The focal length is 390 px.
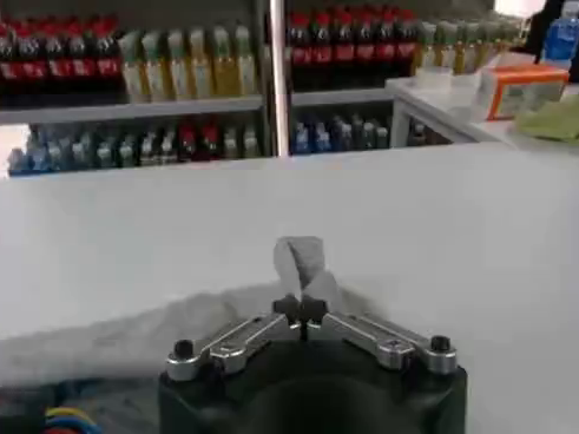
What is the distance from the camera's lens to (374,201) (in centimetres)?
49.1

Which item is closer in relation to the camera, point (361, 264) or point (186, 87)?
point (361, 264)

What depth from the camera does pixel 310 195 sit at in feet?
1.665

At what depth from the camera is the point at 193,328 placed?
30.0 cm

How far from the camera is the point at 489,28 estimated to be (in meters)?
1.322

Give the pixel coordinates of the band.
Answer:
(85, 336)

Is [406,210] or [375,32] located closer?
[406,210]

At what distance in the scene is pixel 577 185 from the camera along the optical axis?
0.519 m

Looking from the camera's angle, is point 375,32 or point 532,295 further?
point 375,32

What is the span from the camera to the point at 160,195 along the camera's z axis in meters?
0.521

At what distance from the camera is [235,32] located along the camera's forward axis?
125.8 cm

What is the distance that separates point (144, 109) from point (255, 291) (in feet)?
3.567

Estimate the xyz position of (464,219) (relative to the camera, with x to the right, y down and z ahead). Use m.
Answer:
(0.201, 0.004, 0.447)

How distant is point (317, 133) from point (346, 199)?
37.98 inches

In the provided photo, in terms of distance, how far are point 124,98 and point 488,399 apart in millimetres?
1310

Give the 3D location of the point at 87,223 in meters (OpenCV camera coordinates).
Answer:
(-0.238, 0.008, 0.459)

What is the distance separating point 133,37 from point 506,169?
3.779 ft

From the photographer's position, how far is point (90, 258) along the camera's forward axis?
395 millimetres
